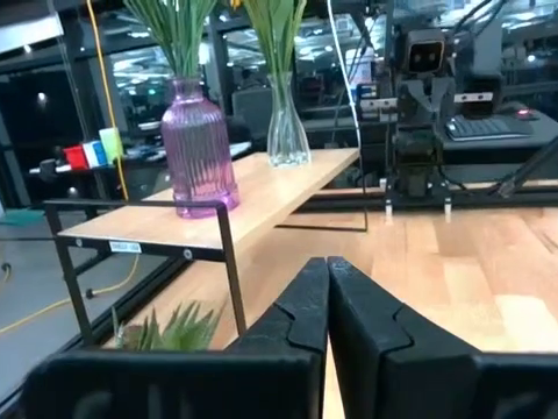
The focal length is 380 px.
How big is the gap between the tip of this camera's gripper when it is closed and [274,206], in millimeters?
266

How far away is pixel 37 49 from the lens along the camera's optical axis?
381.8cm

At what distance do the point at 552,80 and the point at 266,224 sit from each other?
332.1 cm

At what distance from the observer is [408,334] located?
6.2 centimetres

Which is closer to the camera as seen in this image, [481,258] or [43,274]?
[481,258]

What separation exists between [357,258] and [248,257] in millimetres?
178

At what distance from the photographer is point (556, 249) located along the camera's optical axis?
51.2 centimetres

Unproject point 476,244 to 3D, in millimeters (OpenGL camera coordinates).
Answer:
(295, -53, -558)

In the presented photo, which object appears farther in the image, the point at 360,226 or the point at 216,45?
the point at 216,45

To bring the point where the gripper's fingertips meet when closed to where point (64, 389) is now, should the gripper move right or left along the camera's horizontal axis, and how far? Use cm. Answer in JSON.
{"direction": "left", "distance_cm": 3.1}

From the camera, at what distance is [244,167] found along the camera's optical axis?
594 mm

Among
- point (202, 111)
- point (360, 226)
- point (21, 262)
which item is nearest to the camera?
point (202, 111)

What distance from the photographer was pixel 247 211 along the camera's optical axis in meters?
0.369

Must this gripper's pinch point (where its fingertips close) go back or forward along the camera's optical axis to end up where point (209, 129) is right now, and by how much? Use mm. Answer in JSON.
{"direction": "forward", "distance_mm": 250}

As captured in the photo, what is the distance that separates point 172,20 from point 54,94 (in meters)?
4.358

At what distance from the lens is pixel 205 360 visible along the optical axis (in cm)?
3.4

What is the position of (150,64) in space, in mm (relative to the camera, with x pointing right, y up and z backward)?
(-1221, 1375, -3579)

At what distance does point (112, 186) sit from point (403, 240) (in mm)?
2344

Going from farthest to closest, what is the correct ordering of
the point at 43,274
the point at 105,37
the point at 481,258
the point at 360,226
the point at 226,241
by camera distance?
the point at 105,37, the point at 43,274, the point at 360,226, the point at 481,258, the point at 226,241

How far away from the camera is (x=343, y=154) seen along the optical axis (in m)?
0.589

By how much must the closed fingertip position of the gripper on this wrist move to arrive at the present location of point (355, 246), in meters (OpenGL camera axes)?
(0.113, -0.039, -0.500)

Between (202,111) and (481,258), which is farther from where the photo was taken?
(481,258)

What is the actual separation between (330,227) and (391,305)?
2.061 ft

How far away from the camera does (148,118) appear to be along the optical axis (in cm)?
374.6

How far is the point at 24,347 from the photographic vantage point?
2.018m

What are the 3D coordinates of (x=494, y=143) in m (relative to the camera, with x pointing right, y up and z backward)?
(0.534, 0.162, -0.923)

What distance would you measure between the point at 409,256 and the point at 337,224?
7.39 inches
